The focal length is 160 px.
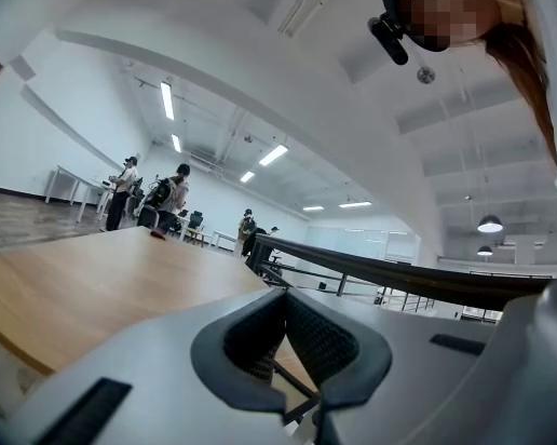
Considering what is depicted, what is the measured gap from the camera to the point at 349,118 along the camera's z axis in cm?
201.5

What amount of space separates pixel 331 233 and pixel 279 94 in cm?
536.8

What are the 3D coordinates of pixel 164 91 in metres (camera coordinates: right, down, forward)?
(-2.252, -2.483, 2.242)

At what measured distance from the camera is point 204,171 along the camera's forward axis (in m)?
6.013

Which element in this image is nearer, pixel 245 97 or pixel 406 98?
pixel 245 97

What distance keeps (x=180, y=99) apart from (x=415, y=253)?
25.919 feet

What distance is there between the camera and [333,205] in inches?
237.45

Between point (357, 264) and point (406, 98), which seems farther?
point (406, 98)

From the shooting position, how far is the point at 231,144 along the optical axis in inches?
190.99

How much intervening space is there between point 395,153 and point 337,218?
11.684 feet

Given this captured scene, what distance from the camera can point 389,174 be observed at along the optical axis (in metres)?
2.531

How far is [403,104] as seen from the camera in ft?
6.980

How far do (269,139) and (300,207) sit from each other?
2835mm

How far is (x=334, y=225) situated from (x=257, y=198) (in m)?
3.205

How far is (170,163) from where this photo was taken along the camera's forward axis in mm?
5558

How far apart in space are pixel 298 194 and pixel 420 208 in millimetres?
4109

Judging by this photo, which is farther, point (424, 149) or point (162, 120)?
point (162, 120)

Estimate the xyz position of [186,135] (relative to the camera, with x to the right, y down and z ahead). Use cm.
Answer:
(-333.1, -304.3, 495.6)

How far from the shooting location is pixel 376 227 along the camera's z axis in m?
5.424

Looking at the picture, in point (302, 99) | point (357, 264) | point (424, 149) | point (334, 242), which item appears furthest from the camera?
point (334, 242)

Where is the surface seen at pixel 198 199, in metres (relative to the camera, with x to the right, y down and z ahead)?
(-3.136, -0.872, 5.990)

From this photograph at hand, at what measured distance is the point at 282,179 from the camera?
644.4 centimetres

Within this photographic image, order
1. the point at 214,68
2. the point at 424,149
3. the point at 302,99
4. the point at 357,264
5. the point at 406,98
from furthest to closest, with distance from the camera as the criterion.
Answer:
the point at 424,149 > the point at 406,98 > the point at 302,99 > the point at 214,68 > the point at 357,264
